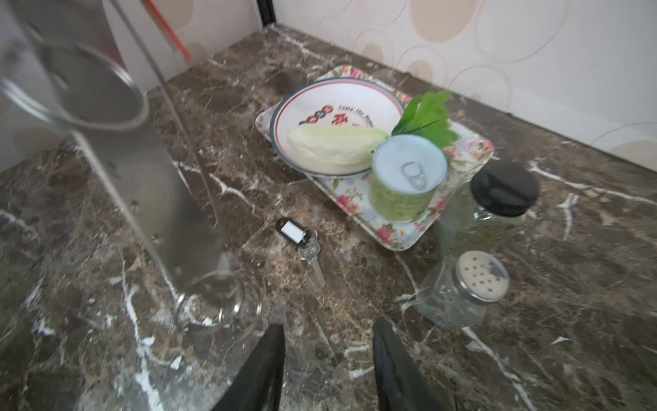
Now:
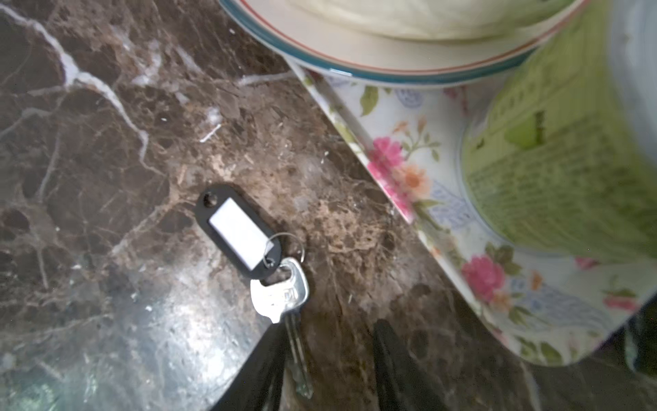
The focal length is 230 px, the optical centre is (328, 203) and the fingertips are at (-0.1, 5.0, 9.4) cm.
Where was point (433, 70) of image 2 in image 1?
[355, 171]
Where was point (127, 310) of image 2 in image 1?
[250, 266]
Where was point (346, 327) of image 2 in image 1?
[335, 260]
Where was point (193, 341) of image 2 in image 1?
[277, 273]
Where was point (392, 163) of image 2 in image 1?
[346, 202]
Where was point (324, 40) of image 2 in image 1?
[318, 167]
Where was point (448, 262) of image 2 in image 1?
[370, 230]
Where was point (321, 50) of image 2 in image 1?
[316, 170]
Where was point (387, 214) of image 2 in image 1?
[347, 220]
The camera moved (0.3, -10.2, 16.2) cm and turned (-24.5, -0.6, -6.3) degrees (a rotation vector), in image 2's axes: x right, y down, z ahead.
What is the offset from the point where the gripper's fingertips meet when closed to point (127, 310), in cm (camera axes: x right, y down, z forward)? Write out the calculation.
In image 1: (250, 266)
Lens distortion: small
Without the rotation = (250, 266) rotated by (24.5, 0.6, 6.3) degrees = (253, 157)
Parallax in y = 157 - 310 = -153 px
Pixels from centre = 157 - 203 = -46 px
Depth = (focal length · move down - pixels from centre · move ahead) / parallax = (230 · (-10.2) - (-46) · 16.2) / (-153) = (-2346 - (-745.2)) / (-153) = -1600.8 / (-153) = 10.5 cm
Right of the camera ≈ -9.2 cm
Down from the camera ≈ 4.6 cm
From the fingertips = (right, down, depth) - fingertips = (-9.2, 4.6, 10.5) - (-0.1, 5.0, 9.4) = (-9.1, -0.4, 1.1) cm
Would closing now pinch that exact spot? no
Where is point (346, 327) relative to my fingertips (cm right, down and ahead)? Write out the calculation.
In image 1: (335, 260)
Lens distortion: small
Without the rotation = (335, 260) rotated by (24.5, 0.6, 6.3) degrees = (337, 161)
Parallax in y = 161 - 327 = -166 px
Pixels from centre = 161 - 203 = -42 px
Depth = (focal length · move down - pixels from centre · move ahead) / parallax = (230 · (-10.2) - (-42) · 16.2) / (-166) = (-2346 - (-680.4)) / (-166) = -1665.6 / (-166) = 10.0 cm
Right of the camera ≈ 0.8 cm
Down from the camera ≈ 5.0 cm
From the fingertips = (right, down, depth) - fingertips = (0.8, 5.0, 10.0) - (-0.1, 5.0, 9.4) = (0.9, 0.0, 0.6) cm
Would closing now pinch that exact spot? maybe
